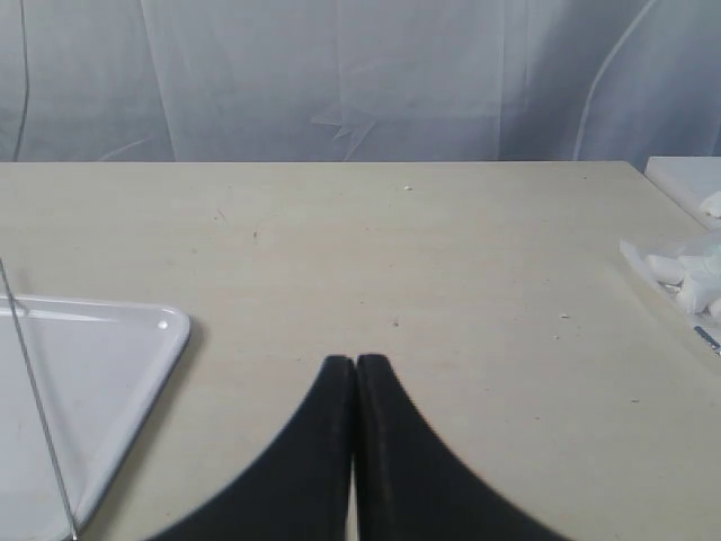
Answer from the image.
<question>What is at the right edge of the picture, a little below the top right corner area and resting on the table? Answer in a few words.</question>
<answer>A clear plastic bag with white things inside</answer>
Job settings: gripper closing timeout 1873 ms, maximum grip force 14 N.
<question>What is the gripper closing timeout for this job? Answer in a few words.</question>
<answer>1873 ms</answer>
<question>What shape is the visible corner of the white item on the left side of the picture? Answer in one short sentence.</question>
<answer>The visible corner is rounded.</answer>
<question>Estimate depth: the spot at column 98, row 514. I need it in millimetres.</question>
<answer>The depth is 288 mm.</answer>
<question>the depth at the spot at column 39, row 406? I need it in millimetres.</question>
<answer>346 mm, roughly.</answer>
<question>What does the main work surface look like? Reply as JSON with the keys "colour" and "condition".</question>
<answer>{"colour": "light beige", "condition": "mostly bare, with small marks and specks"}</answer>
